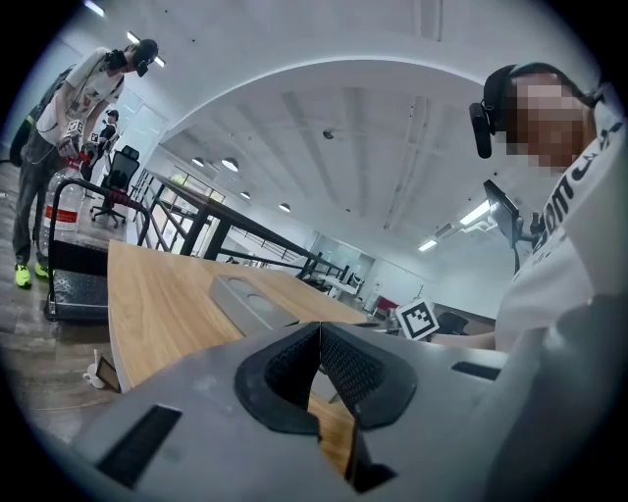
What distance is the box located at column 245, row 300 from the camera at (metres)? Return JSON.
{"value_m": 0.33}
Can you tell me whether pixel column 372, row 159 or pixel column 396, row 258 is closer to the camera? Return JSON.
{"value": "pixel column 372, row 159"}
what depth is pixel column 271, row 293 at
(Unit: metres) Return JSON.
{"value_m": 0.66}
Tell me the distance between the camera and pixel column 286, row 324. (Unit: metres) Return JSON.
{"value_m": 0.32}
Estimate, in the real 3D scene, the distance from the box located at column 245, row 300 to pixel column 410, row 158. (Unit: metres) Return JSON.
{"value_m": 3.30}
Distance of pixel column 405, row 223 from the lens (metres)? Return JSON.
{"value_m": 4.64}
How long would a straight line from pixel column 372, row 159 to pixel column 396, row 258 be (metres)? Return JSON.
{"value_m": 3.82}
